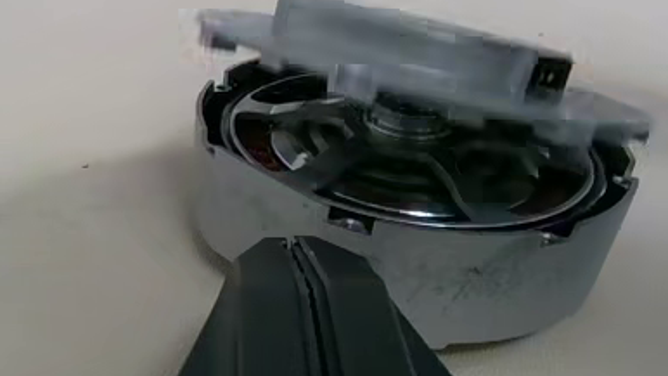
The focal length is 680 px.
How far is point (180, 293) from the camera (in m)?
0.147
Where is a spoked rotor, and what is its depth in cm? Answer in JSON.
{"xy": [407, 158], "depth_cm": 13.6}
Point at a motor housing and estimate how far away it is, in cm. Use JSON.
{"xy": [442, 274], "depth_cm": 12.3}
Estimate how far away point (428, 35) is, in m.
0.117
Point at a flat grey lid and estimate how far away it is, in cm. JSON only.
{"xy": [424, 66], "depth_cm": 12.0}
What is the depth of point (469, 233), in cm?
11.9
